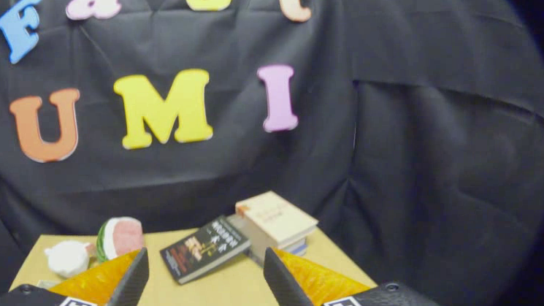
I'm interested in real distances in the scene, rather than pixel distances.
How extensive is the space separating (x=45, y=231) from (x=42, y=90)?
756mm

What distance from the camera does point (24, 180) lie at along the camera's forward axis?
0.564 meters

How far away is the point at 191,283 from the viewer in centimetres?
56.6

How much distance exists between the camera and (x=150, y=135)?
0.805 m

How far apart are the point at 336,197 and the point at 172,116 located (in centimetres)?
98.2

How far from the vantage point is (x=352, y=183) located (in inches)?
49.14

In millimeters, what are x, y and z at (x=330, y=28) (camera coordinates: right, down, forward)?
(358, -741, 1060)

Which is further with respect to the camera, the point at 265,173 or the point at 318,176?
the point at 318,176

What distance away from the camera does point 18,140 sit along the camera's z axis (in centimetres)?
52.7

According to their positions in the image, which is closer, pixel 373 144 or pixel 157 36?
pixel 157 36

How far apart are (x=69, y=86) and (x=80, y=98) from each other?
81mm

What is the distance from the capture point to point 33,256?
17.55 inches

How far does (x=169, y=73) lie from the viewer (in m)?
0.783

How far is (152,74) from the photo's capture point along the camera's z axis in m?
0.755

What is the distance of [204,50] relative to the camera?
32.39 inches

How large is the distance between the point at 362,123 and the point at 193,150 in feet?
2.766

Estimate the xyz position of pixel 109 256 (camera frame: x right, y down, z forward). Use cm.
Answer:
(-43.0, 34.6, 47.9)

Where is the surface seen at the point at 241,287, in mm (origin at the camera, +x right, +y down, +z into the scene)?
(-61, 447, 575)

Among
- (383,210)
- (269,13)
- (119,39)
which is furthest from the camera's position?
(383,210)

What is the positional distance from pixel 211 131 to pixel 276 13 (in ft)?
2.329

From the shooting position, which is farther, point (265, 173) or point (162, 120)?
point (265, 173)

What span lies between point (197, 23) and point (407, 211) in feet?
4.319

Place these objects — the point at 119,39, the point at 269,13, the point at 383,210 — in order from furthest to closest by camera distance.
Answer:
the point at 383,210 > the point at 269,13 > the point at 119,39
